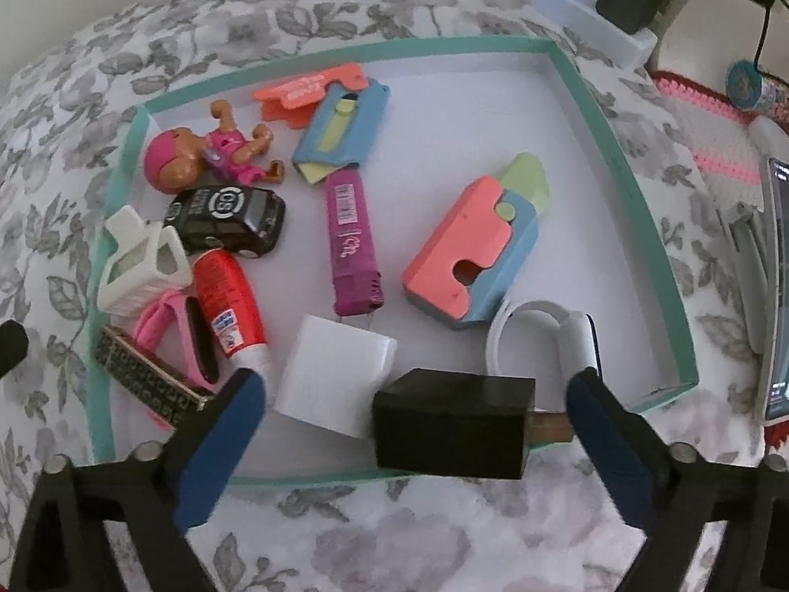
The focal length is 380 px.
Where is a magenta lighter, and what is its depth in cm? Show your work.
Position in the image: (351, 246)
Edge pixels: (330, 243), (371, 239)
Apparent size = sqrt((371 - 330)^2 + (243 - 239)^2) = 41 px
Real size ≈ 1.8 cm
Depth = focal length * real size / apparent size = 380 * 1.8 / 41 = 16.7 cm
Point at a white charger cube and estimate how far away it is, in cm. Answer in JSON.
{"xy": [335, 372], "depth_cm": 14.0}
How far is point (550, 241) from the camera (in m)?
0.189
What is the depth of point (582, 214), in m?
0.196
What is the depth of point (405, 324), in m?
0.173
